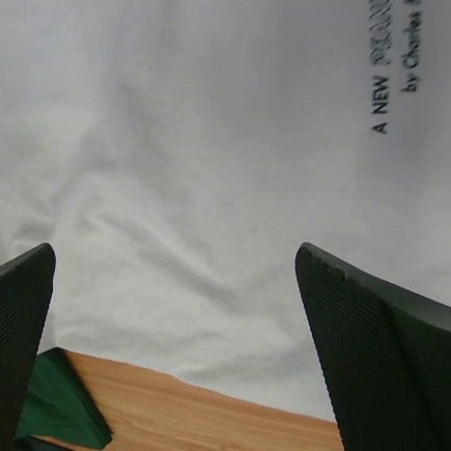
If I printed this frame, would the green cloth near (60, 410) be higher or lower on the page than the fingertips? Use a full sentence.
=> In the frame, the green cloth near (60, 410) appears lower than the fingertips.
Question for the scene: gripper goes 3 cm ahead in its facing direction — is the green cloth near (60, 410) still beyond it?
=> no
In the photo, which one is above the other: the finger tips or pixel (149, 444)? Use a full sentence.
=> The finger tips appear above pixel (149, 444) in the photo.
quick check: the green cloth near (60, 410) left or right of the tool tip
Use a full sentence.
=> To bring the tool in line with the green cloth near (60, 410), nudge it left.
